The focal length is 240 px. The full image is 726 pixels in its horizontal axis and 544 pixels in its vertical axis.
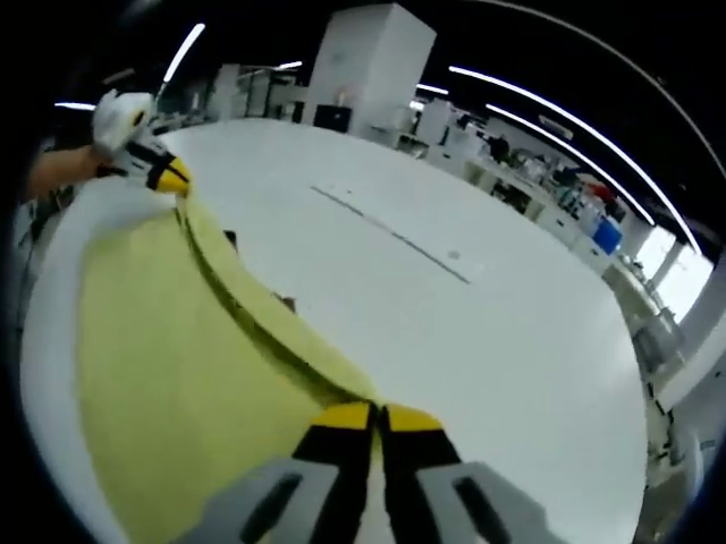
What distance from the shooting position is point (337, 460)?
62 millimetres

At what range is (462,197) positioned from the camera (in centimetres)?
53.7

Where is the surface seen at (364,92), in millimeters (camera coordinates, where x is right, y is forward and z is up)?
(-91, 1903, 2134)

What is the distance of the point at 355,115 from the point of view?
2.050 m

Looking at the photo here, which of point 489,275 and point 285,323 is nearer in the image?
point 285,323

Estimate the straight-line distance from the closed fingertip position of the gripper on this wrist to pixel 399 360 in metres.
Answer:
0.042

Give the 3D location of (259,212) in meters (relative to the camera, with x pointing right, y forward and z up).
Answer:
(-0.146, 0.271, 0.101)

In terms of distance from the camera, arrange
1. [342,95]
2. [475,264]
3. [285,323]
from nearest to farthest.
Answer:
[285,323] < [475,264] < [342,95]

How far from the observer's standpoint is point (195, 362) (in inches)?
4.69

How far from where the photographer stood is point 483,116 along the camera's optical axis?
4.109 m

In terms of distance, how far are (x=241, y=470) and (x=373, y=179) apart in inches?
19.64

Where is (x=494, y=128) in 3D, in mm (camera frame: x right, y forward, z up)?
(2856, 4153, 3855)

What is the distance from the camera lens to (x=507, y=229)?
46.2cm

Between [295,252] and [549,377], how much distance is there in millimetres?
291

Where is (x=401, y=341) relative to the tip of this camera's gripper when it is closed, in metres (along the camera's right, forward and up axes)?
(0.010, 0.054, 0.016)

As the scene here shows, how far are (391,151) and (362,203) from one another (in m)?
0.618

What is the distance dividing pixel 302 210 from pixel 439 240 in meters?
0.192

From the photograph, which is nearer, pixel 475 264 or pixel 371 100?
pixel 475 264

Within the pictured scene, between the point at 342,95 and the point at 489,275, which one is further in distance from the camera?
the point at 342,95

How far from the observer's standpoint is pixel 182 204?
0.731 feet

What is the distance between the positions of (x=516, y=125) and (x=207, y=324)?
6457 millimetres

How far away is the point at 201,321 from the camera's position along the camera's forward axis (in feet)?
0.460

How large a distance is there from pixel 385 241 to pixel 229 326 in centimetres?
19.9

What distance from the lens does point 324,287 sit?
20.4 cm

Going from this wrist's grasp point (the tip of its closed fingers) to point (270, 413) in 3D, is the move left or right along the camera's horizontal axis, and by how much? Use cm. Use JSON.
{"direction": "left", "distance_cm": 6.7}

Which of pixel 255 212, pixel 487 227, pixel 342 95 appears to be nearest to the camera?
pixel 255 212

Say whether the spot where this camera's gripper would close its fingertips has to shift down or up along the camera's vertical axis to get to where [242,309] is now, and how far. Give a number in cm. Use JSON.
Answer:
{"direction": "up", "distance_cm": 4.2}
